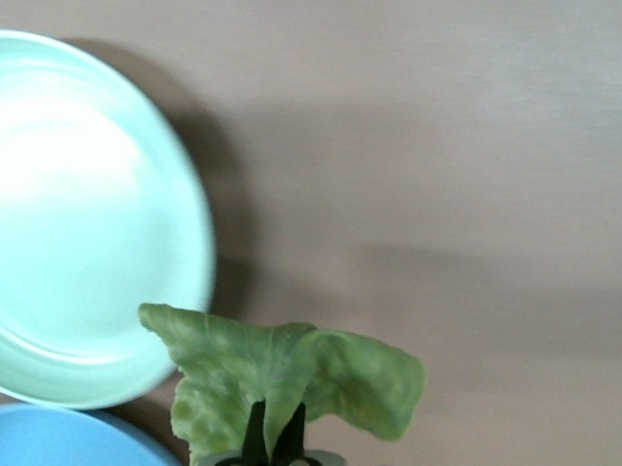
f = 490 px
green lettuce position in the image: column 283, row 374
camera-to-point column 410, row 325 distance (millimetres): 246
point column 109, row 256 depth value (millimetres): 259
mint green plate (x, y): column 44, row 210
